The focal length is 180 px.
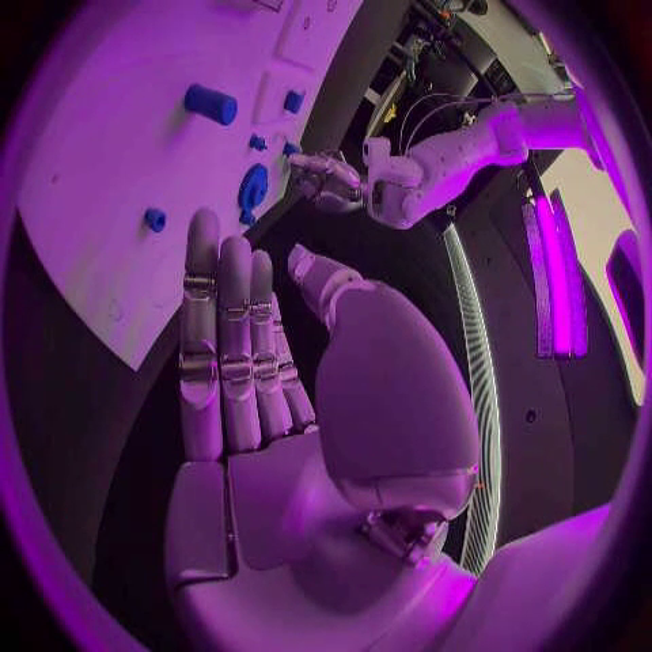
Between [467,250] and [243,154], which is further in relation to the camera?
[467,250]

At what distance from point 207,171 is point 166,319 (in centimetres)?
15.4

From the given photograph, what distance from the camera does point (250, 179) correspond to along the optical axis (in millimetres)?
206

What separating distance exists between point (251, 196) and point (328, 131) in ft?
1.07

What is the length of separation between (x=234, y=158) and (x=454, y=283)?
2227 mm

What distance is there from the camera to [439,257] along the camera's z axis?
1761 millimetres

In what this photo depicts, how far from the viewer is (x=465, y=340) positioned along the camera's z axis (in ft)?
4.45

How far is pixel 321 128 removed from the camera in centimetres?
33.1

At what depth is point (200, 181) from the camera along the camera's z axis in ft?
0.44

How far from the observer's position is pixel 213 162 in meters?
0.14

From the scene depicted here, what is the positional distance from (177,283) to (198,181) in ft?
0.34

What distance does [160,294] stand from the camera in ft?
0.51

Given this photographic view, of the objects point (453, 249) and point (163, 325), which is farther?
point (453, 249)

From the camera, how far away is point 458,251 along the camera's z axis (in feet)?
5.91

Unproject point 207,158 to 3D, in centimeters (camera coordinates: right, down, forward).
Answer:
(-10.8, -12.8, 12.5)

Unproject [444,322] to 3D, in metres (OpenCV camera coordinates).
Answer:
(1.036, -0.029, 1.332)

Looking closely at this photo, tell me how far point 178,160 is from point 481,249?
2507 millimetres

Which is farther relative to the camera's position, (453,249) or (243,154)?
(453,249)

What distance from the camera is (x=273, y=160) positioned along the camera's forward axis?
24.8 cm

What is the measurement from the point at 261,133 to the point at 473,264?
2.31 meters

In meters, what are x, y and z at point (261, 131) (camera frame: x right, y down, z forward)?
(-0.075, -0.198, 0.173)
